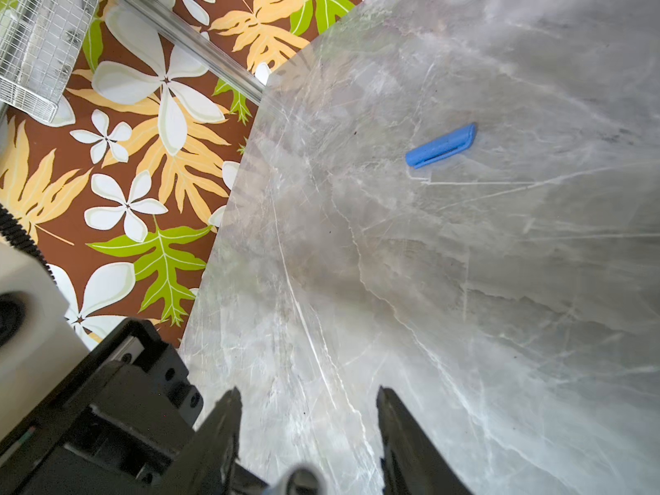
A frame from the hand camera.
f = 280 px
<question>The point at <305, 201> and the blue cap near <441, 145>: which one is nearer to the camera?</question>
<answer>blue cap near <441, 145></answer>
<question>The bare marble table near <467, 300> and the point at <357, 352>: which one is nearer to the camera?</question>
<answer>bare marble table near <467, 300></answer>
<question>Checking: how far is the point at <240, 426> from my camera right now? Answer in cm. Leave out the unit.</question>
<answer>8.1</answer>
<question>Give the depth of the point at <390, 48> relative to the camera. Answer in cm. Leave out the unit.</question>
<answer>35.4</answer>
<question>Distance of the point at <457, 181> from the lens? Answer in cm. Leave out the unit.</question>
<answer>24.0</answer>
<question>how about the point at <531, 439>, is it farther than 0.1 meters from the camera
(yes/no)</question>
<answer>yes</answer>
